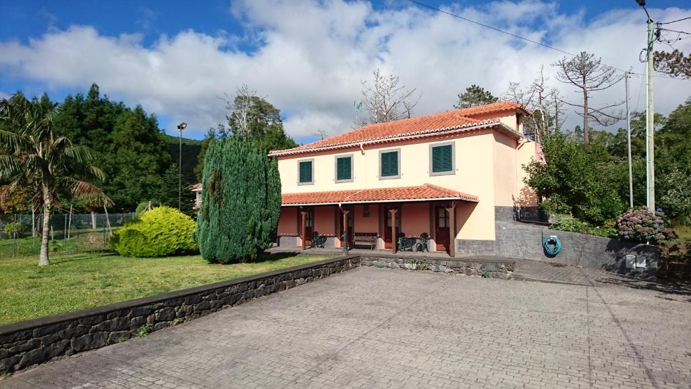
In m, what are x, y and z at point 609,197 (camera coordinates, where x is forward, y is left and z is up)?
(15.84, -10.85, -0.12)

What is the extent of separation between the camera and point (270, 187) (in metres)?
13.1

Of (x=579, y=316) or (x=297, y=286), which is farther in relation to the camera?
(x=297, y=286)

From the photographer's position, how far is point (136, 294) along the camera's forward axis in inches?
310

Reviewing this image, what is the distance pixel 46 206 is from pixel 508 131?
17206 millimetres

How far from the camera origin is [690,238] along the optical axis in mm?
11375

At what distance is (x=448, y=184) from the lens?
16391mm

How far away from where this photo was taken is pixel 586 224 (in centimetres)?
1381

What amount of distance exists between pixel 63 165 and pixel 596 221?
65.4ft

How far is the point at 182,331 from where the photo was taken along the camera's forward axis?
21.6ft

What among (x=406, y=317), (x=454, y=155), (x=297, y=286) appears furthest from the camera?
(x=454, y=155)

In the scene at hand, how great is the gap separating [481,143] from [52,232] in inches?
774

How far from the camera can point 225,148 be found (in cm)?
1252

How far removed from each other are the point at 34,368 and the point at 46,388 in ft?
2.54

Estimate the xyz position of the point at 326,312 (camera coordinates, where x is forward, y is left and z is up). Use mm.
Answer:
(7789, 388, -2378)

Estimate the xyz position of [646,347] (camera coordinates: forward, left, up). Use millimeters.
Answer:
(5688, -4443, -2254)

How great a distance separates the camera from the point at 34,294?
7637 millimetres

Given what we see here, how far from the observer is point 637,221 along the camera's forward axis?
11.3m

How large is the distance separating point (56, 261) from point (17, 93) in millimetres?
5645

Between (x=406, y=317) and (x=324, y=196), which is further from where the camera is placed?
(x=324, y=196)

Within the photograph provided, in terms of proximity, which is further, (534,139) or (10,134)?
(534,139)

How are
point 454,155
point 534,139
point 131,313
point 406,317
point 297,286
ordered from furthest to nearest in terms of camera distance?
point 534,139 → point 454,155 → point 297,286 → point 406,317 → point 131,313

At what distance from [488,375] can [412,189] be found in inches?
473
